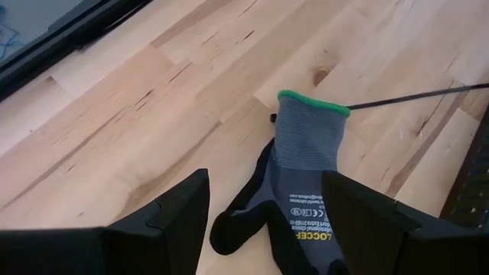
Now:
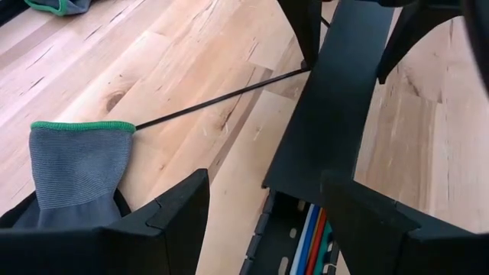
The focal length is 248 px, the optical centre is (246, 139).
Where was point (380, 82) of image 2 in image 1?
out of view
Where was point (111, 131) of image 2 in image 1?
[336, 113]
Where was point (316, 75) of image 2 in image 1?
moved
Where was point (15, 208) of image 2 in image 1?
[260, 157]
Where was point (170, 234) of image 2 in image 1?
on the gripper
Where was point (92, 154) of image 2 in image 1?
[319, 130]
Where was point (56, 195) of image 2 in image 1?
[292, 158]
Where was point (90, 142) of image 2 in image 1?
[320, 119]
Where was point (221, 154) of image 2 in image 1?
[414, 160]
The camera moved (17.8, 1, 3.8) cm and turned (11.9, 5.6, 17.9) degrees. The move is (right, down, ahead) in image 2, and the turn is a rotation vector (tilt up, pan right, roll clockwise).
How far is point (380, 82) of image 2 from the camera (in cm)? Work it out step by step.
Same point in image 1: out of view, so can't triangulate
Depth: about 19.3 cm
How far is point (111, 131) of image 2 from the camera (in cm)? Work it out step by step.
Same point in image 1: (336, 113)
Lens distortion: small
Corrected for the turn = (336, 113) rotated by (-11.9, -5.6, -17.9) degrees = (305, 142)
Parallax in x = 305 - 111 = 194 px
Pixels from centre = 305 - 246 = 59 px
Depth = (focal length * move right - pixels from centre * move ahead) / parallax = (248 * 17.8 - 59 * 3.8) / 194 = (4414.4 - 224.2) / 194 = 4190.2 / 194 = 21.6 cm
